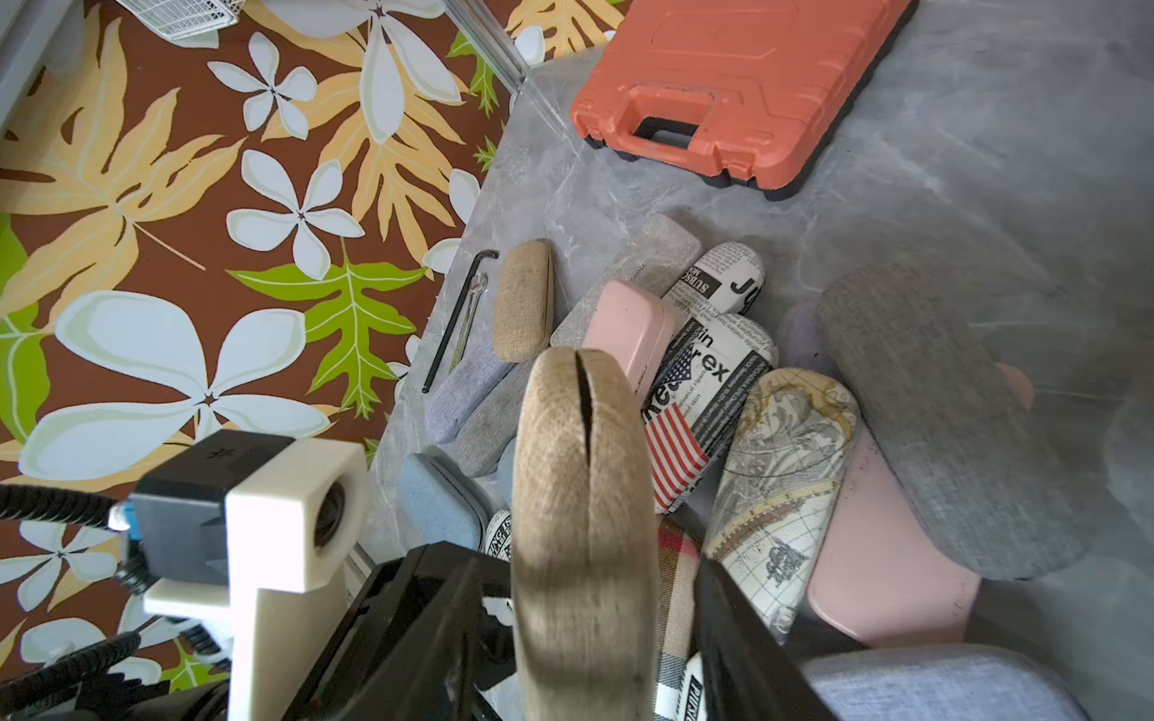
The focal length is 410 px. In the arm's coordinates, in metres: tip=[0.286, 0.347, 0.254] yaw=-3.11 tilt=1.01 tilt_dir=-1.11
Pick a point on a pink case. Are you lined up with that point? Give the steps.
Pink case: pixel (635, 324)
Where the gripper would land if lowered straight down: (751, 566)
Error right in the image ≈ -0.051 m
Error up in the image ≈ 0.150 m
Image right, in the arm's axes = (cos(yaw), sin(yaw)) = (cos(-3.11), sin(-3.11)) = (-1.000, -0.032)
Image up, in the arm's axes = (-sin(yaw), cos(yaw)) = (0.032, -1.000)
Move = error right × image right + error up × image up = -0.051 × (-1.000, -0.032) + 0.150 × (0.032, -1.000) = (0.056, -0.148) m
New position = tip + move = (0.286, 0.347) + (0.056, -0.148) = (0.342, 0.199) m
Distance to move = √(0.056² + (-0.148)²) = 0.158 m
Lined up (within 0.02 m)? 0.158 ≥ 0.02, so no
